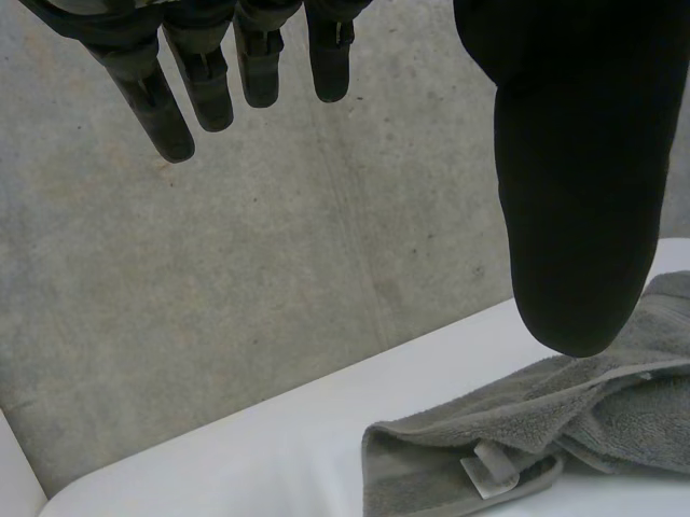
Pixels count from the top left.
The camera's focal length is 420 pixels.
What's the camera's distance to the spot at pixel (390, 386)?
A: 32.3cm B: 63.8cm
B
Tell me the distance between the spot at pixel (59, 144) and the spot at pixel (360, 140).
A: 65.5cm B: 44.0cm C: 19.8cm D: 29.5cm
B
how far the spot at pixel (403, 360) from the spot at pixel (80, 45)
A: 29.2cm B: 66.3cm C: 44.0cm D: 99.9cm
B
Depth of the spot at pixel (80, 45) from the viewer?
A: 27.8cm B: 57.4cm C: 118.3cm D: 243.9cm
B
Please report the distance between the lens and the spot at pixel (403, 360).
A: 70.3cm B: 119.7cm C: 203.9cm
A
